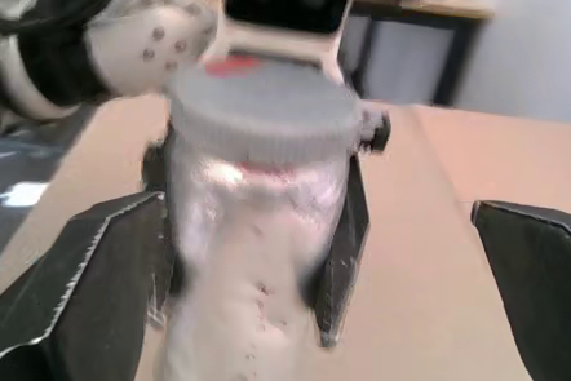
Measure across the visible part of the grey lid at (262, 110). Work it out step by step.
Actual size: about 4.6 cm
Endpoints: (171, 105), (361, 116)
Size in pixels = sqrt((361 - 171)^2 + (116 - 105)^2) = 190 px
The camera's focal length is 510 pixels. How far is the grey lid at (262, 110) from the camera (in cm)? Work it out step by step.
Distance = focal length * actual size / size in pixels = 510 * 4.6 / 190 = 12.3 cm
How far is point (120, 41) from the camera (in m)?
0.247
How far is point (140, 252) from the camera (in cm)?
8.6
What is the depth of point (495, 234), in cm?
9.5
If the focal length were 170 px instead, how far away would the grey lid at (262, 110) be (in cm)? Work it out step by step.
Distance = focal length * actual size / size in pixels = 170 * 4.6 / 190 = 4.1 cm
